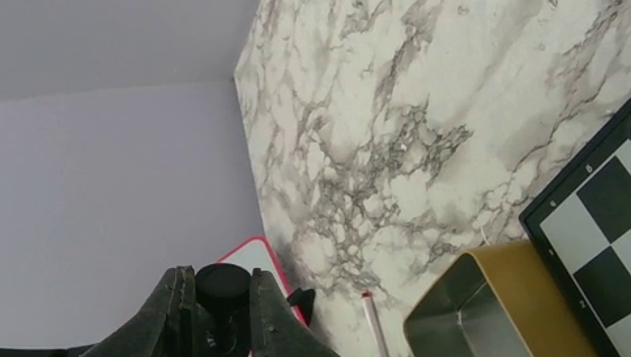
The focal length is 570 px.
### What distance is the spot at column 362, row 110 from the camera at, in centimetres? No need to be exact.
about 56 centimetres

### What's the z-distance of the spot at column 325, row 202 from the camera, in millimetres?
about 666 millimetres

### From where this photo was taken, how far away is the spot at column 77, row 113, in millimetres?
about 929 millimetres

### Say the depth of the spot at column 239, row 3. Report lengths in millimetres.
about 815 millimetres

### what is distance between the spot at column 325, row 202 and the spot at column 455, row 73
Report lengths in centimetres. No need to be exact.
about 28 centimetres

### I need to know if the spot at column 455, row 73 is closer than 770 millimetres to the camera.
yes

